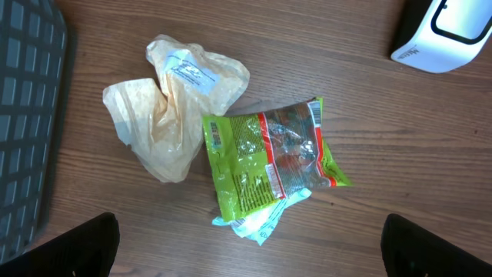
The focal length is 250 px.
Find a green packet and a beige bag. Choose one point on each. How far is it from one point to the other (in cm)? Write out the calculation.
Green packet: pixel (270, 158), depth ≈ 34.1 cm
Beige bag: pixel (204, 78), depth ≈ 31.5 cm
Gap in the image plane ≈ 13.4 cm
Depth gap = 34.1 − 31.5 = 2.6 cm
Distance = √(gap in the image plane² + depth gap²) = √(13.4² + 2.6²) = 13.6 cm
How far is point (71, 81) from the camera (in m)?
0.352
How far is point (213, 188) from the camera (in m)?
0.375
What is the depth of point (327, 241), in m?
0.392
